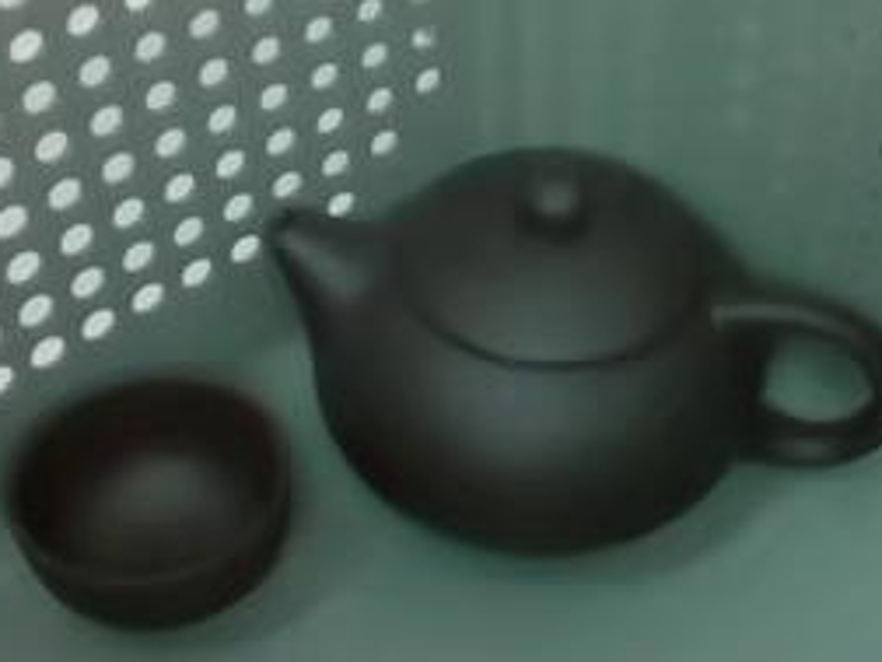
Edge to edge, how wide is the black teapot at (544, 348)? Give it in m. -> ~0.085 metres
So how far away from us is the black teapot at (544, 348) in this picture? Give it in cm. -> ~36.0 centimetres
